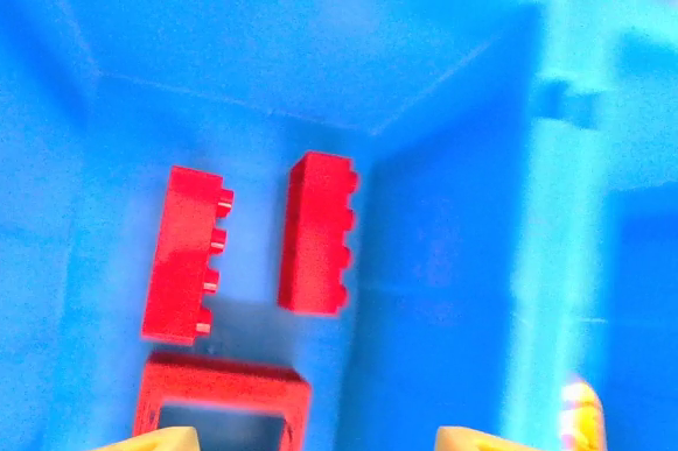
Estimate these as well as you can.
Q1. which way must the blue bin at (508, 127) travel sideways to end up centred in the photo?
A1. Left

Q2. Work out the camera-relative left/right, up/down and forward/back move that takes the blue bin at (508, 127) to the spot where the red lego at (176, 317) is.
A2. Left 10.4 cm, down 5.6 cm and forward 4.1 cm

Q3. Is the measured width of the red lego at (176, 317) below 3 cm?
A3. Yes

